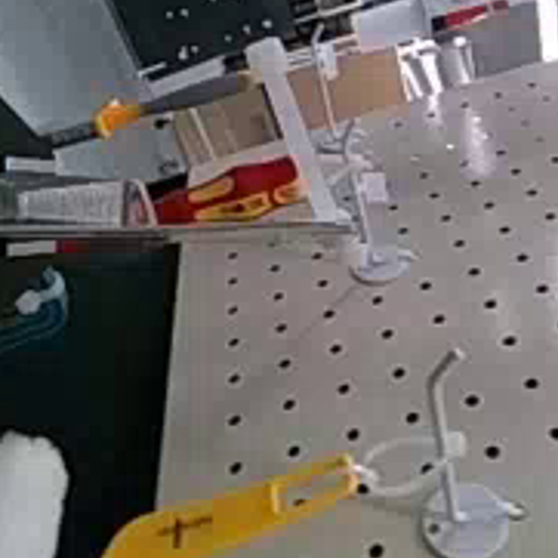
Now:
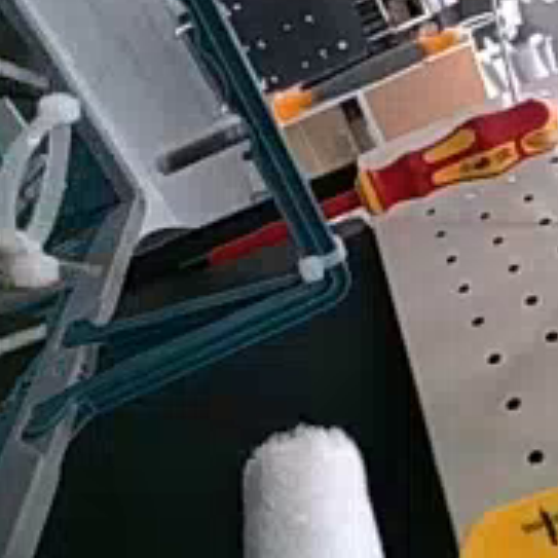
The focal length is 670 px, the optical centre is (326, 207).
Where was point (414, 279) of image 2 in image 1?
[197, 295]
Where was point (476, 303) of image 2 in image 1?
[238, 325]
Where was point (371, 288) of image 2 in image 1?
[164, 301]
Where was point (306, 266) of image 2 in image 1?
[24, 299]
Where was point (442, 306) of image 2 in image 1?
[211, 325]
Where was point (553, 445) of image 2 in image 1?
[252, 459]
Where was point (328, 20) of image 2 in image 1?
out of view
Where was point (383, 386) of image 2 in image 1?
[144, 393]
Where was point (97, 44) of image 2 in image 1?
out of view
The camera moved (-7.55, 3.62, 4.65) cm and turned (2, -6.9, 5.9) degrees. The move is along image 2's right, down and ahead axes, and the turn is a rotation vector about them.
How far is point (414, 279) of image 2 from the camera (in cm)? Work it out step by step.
In image 1: (197, 295)
Lens distortion: small
Corrected for the turn = (197, 295) rotated by (-2, 6.9, -5.9) degrees = (289, 326)
Disparity in x = 289 - 414 = -125 px
Pixels from centre = 289 - 326 = -37 px
Depth = (focal length * move right - pixels from centre * move ahead) / disparity = (670 * (-7.55) - (-37) * 4.65) / (-125) = (-5058.5 - (-172.05)) / (-125) = -4886.45 / (-125) = 39.1 cm
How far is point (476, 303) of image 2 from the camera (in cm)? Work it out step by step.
In image 1: (238, 325)
Lens distortion: small
Corrected for the turn = (238, 325) rotated by (-2, 6.9, -5.9) degrees = (332, 353)
Disparity in x = 332 - 476 = -144 px
Pixels from centre = 332 - 326 = 6 px
Depth = (focal length * move right - pixels from centre * move ahead) / disparity = (670 * (-7.55) - 6 * 4.65) / (-144) = (-5058.5 - 27.9) / (-144) = -5086.4 / (-144) = 35.3 cm
